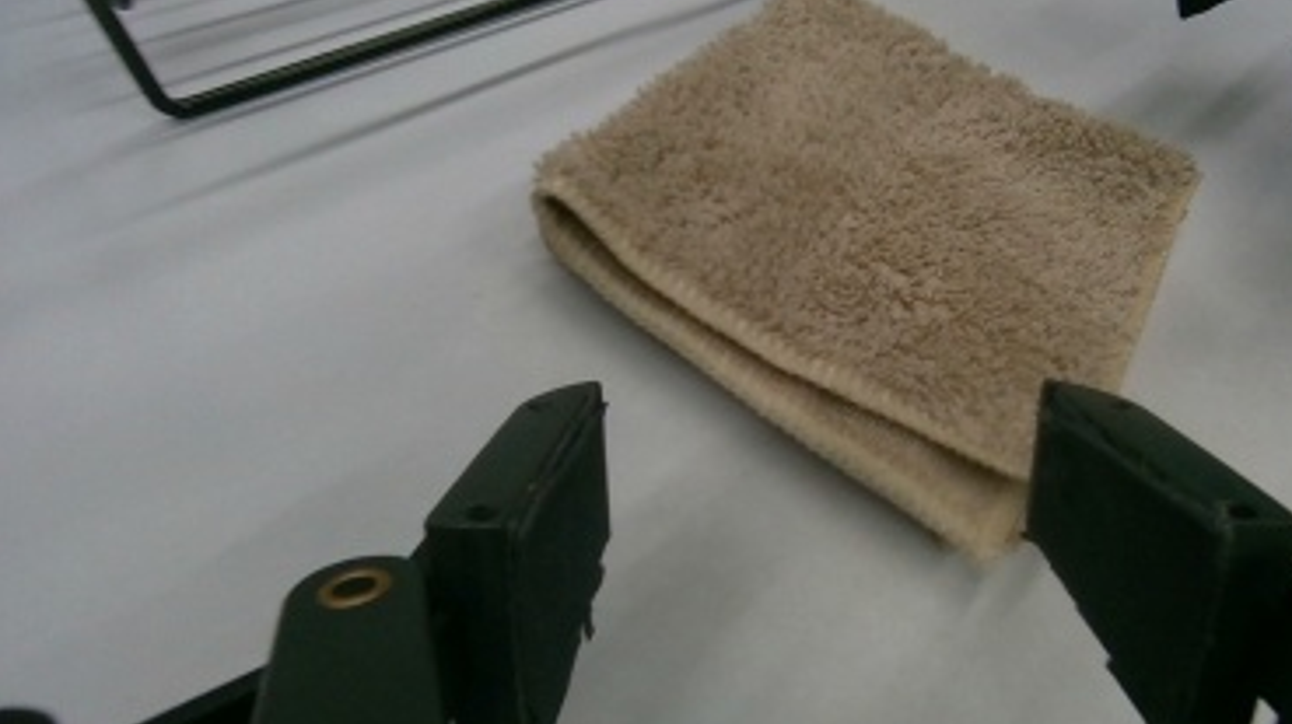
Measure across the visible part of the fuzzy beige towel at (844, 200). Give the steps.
Real size ≈ 12.7 cm
Endpoints: (659, 77), (1119, 383)
Size in pixels = √((1119 - 659)² + (383 - 77)²) = 552 px
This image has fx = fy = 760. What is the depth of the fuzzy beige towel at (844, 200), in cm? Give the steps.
Distance = focal length · real size / size in pixels = 760 · 12.7 / 552 = 17.5 cm
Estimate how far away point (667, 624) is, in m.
0.14
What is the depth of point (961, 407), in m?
0.15
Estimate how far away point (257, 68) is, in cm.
19.5
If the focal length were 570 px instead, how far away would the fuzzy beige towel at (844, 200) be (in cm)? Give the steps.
Distance = focal length · real size / size in pixels = 570 · 12.7 / 552 = 13.1 cm
